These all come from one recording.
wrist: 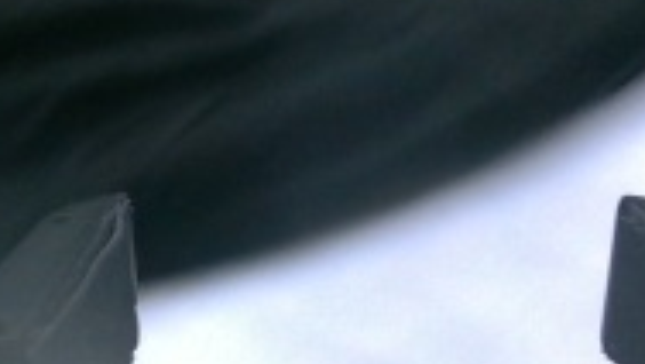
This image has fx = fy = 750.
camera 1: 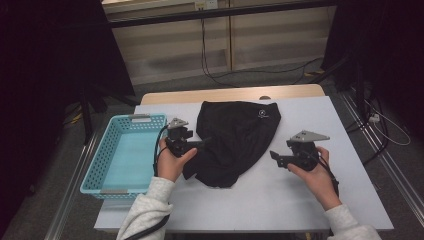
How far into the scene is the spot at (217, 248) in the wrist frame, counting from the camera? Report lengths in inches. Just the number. 6.5
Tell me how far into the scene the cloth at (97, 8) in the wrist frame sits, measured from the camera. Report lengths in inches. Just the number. 7.8
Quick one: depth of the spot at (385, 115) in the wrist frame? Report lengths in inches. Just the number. 7.0
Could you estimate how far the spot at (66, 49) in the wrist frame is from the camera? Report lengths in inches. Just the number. 7.7
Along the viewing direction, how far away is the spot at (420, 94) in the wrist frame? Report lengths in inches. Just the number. 7.1
